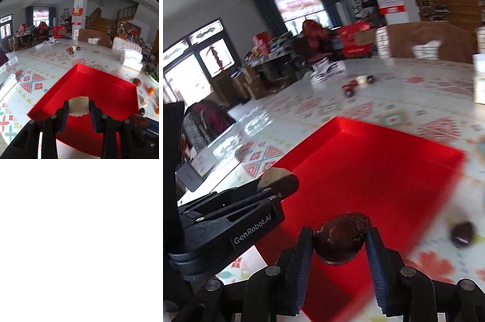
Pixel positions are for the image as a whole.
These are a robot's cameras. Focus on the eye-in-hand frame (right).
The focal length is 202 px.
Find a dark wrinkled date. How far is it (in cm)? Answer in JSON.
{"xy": [342, 238], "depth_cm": 10.7}
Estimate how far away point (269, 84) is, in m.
3.853
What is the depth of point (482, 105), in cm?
30.7
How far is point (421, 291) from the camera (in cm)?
6.1
